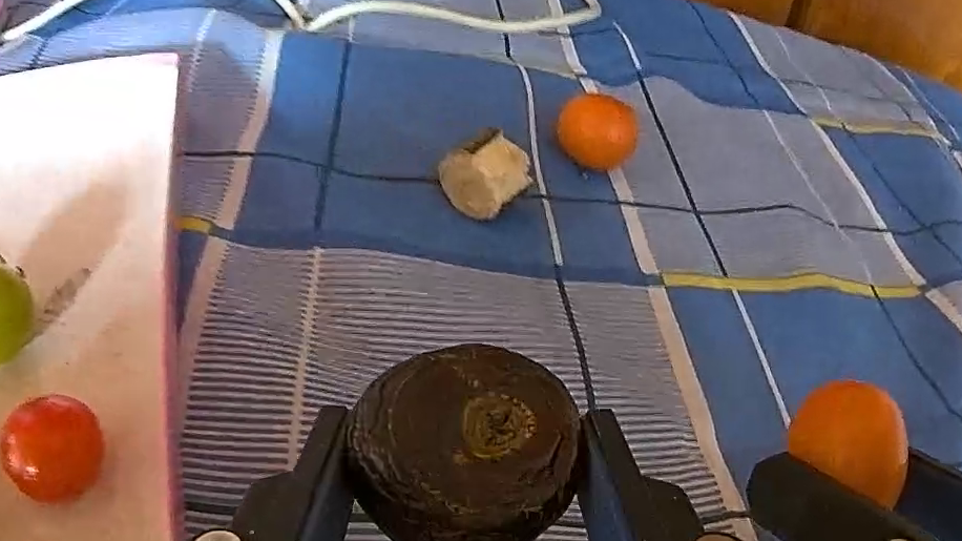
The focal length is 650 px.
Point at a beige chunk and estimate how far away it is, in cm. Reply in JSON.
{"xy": [486, 174], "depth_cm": 25.5}
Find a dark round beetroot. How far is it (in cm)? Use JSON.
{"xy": [465, 453], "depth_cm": 10.5}
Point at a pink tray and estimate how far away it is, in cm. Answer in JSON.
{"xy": [92, 143], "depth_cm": 24.9}
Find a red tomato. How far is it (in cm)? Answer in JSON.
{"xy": [53, 448], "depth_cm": 13.7}
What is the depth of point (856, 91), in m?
0.446
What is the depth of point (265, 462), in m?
0.173
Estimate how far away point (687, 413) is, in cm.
21.2
